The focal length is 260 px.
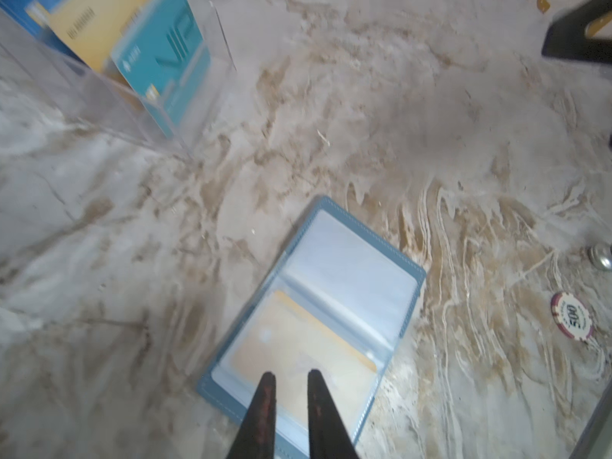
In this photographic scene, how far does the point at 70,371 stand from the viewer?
0.14 m

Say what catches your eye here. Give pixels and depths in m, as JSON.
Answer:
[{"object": "card holder", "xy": [349, 258], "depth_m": 0.198}, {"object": "yellow card", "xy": [298, 337], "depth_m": 0.169}]

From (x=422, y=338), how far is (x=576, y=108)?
394 millimetres

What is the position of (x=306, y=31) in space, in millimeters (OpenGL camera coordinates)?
(-1, 198, -288)

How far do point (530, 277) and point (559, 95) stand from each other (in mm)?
275

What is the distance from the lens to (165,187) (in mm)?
187

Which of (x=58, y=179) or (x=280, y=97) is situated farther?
(x=280, y=97)

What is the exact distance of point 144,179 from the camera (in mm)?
186

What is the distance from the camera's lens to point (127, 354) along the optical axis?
0.15 metres

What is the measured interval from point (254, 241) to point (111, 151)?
0.12 metres

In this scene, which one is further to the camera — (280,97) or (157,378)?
(280,97)

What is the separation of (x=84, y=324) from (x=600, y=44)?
0.31 meters

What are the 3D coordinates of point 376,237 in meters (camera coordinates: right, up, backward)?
(0.056, -0.007, -0.214)

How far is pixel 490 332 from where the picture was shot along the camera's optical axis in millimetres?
220

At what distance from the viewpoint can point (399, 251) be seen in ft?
0.71

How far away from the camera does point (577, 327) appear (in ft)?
0.79

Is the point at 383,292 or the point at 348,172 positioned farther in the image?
the point at 348,172

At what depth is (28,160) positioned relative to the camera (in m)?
0.17
